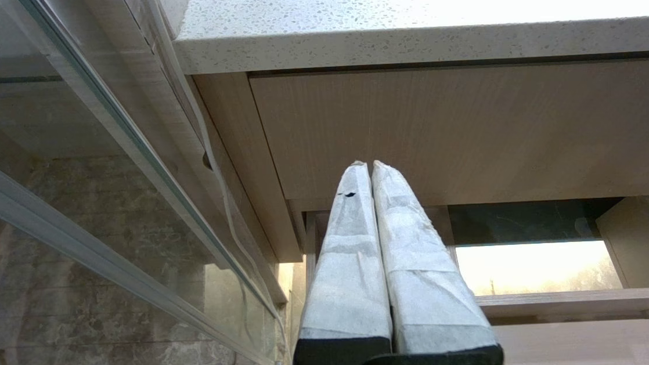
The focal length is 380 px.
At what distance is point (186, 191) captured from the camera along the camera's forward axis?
44.9 centimetres

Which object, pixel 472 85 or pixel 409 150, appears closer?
pixel 472 85

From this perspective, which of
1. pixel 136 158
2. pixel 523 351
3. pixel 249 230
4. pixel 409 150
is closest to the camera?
pixel 136 158

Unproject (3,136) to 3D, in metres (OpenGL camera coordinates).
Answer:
(-0.178, 0.026, -0.218)

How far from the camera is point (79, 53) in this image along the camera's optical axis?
28.1cm

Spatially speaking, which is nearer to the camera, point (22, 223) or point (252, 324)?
point (22, 223)

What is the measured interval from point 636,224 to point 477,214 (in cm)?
29.3

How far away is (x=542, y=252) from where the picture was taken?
0.82 m

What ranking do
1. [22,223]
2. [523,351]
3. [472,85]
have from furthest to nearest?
[523,351] → [472,85] → [22,223]

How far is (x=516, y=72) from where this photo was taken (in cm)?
39.7

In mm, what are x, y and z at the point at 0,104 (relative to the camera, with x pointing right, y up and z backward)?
(-183, 44, -222)

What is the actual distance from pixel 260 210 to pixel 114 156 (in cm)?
34.4

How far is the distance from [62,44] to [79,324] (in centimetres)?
95.1

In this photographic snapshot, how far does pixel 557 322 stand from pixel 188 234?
696 millimetres

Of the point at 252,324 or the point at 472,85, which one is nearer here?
the point at 472,85

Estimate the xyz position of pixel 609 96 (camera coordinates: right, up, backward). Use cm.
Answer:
(33.1, 10.0, -43.2)

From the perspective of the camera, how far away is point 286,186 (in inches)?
23.28

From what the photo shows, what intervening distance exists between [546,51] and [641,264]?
23.38 inches

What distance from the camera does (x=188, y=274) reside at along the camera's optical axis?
448 mm

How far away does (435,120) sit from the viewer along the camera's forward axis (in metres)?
0.46

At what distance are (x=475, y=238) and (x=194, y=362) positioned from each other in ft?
2.39

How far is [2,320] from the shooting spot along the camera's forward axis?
39.20 inches

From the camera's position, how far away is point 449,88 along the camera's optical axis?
416mm
